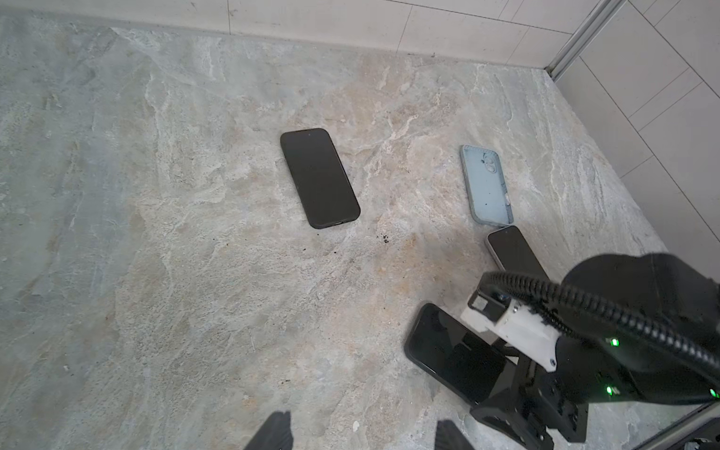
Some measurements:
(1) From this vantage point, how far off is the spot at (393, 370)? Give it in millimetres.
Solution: 351mm
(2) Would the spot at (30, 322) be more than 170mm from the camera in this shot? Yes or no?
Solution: yes
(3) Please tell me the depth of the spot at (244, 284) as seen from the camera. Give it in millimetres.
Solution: 353mm
